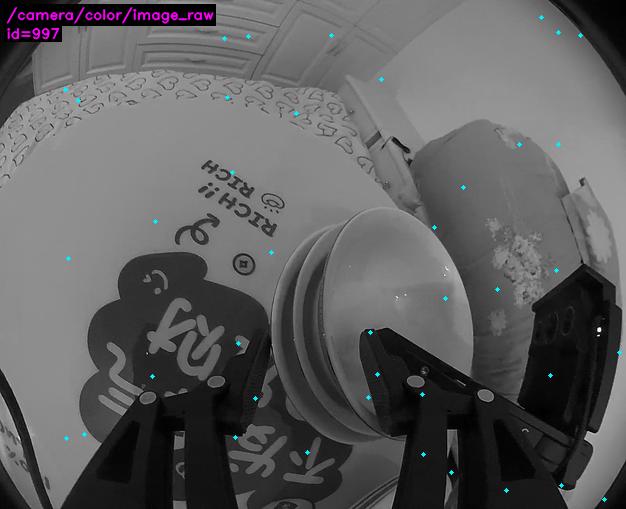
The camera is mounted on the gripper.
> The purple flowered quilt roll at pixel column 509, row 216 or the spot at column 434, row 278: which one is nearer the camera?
The spot at column 434, row 278
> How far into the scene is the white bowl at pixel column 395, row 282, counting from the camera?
6.5 inches
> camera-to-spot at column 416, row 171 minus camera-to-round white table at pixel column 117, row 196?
13.6 inches
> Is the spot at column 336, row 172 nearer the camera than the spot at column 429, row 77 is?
Yes
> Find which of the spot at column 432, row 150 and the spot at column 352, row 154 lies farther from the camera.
The spot at column 352, row 154
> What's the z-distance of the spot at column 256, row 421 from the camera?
5.5 inches
